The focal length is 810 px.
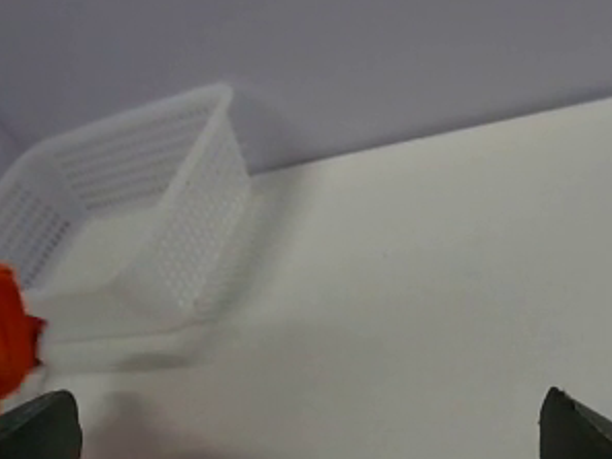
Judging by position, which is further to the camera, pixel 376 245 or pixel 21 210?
pixel 21 210

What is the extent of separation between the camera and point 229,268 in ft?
2.51

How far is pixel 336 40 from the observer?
71.0 centimetres

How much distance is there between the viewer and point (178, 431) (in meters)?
0.63

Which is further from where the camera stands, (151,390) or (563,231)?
(151,390)

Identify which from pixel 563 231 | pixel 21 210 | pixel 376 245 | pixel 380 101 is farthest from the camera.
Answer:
pixel 21 210

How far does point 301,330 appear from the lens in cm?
64.3

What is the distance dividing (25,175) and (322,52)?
1.394ft

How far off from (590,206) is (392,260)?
158 millimetres

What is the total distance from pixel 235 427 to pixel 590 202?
307 millimetres

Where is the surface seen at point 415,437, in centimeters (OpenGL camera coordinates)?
(6.9, -13.2, -50.3)

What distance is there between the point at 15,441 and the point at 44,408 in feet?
0.04

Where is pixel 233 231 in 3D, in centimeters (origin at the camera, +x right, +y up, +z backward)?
(-7.0, -0.3, -80.4)

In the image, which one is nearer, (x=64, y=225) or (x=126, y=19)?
(x=126, y=19)

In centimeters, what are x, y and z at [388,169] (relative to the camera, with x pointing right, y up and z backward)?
(7.5, 5.3, -74.1)

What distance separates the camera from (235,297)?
72.7 centimetres

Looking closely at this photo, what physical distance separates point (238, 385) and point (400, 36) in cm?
31.6

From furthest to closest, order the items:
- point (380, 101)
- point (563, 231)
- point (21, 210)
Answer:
point (21, 210) → point (380, 101) → point (563, 231)

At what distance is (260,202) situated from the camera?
82.4cm

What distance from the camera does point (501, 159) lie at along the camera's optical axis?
0.66m

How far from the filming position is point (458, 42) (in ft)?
2.19

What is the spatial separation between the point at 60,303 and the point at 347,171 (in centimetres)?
28.6

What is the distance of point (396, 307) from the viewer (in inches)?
23.75
